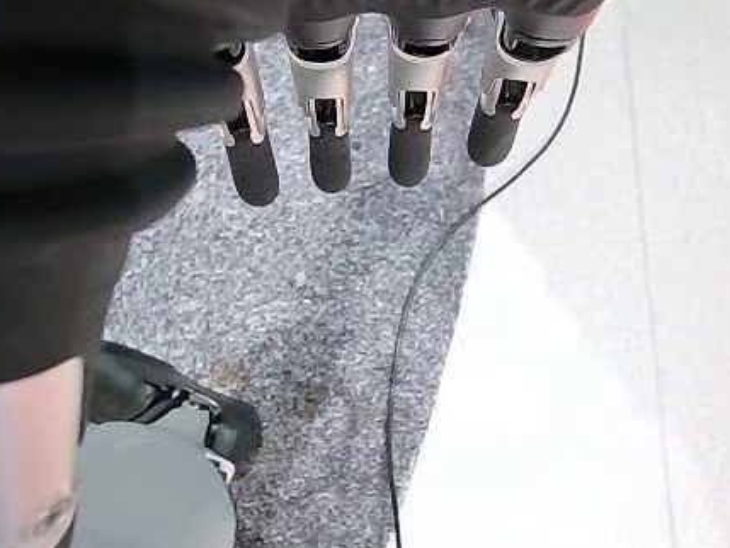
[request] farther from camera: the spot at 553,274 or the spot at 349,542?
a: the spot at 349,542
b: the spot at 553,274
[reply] b
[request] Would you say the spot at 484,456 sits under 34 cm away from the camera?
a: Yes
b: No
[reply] b
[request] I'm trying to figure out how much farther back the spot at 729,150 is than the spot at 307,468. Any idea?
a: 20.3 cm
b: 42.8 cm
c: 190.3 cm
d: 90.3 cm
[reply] a
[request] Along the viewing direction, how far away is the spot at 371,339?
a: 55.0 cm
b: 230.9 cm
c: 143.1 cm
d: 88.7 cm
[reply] a
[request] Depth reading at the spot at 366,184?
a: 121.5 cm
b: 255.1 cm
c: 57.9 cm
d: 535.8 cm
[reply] c
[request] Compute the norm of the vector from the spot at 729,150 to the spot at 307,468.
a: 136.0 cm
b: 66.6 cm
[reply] b
